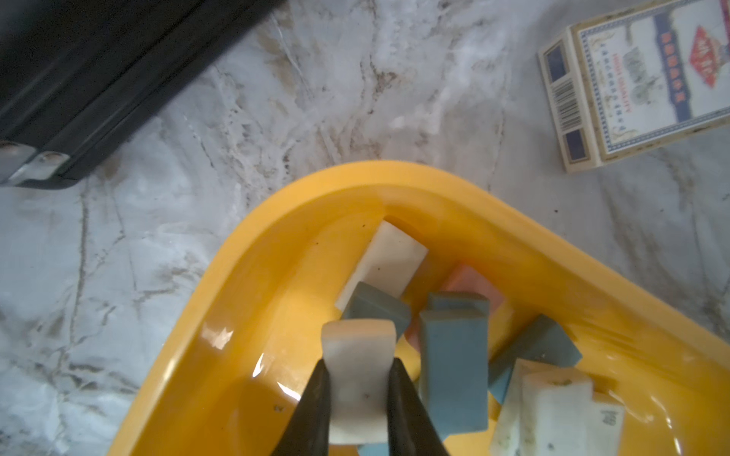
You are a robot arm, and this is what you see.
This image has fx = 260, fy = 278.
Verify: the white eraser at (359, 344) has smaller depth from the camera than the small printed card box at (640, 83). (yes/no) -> Yes
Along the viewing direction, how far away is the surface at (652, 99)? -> Looks like 0.112 m.
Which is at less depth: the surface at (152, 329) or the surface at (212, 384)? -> Should be the surface at (212, 384).
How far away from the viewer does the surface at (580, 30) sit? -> I'd estimate 0.111 m.
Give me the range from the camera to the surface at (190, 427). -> 0.094 m.
